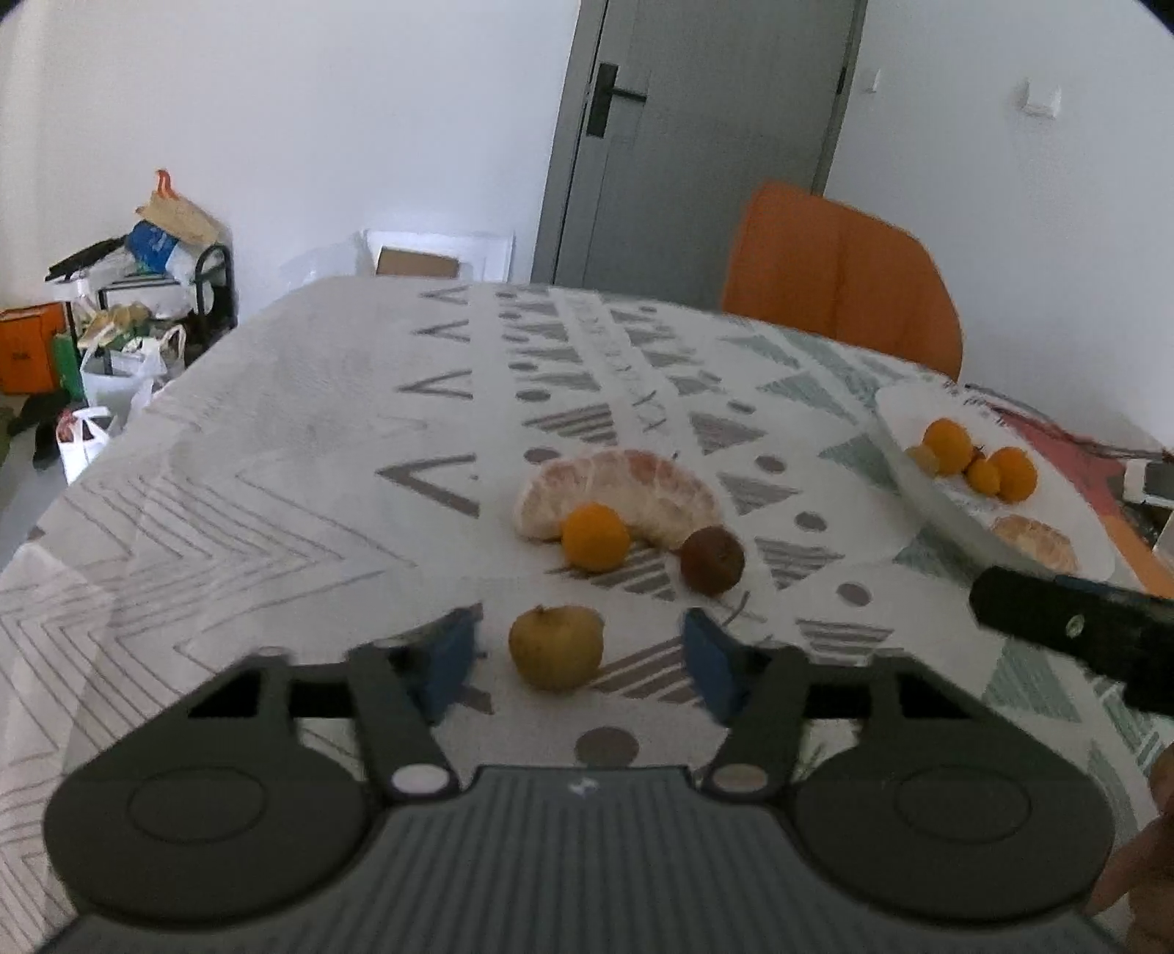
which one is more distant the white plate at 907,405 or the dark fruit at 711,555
white plate
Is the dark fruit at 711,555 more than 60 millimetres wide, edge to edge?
No
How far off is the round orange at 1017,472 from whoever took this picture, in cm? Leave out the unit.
29.7
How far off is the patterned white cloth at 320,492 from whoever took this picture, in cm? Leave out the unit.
20.4
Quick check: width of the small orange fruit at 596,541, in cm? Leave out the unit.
2.5
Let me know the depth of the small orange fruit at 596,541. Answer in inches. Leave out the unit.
7.7
